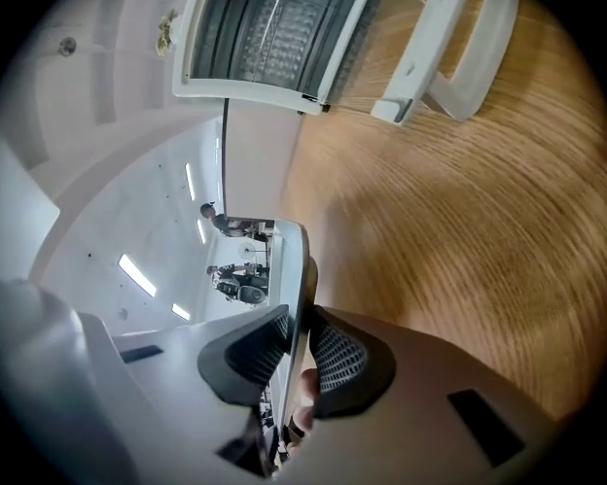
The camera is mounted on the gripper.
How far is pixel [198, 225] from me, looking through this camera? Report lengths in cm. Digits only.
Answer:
479.7
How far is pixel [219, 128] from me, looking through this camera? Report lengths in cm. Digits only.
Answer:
318.2
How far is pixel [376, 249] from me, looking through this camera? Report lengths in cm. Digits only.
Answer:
12.7
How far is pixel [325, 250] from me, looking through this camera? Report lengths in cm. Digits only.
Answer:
22.1
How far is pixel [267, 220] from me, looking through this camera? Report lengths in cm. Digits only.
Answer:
68.0
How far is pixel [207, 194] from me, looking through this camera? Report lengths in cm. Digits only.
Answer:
454.2
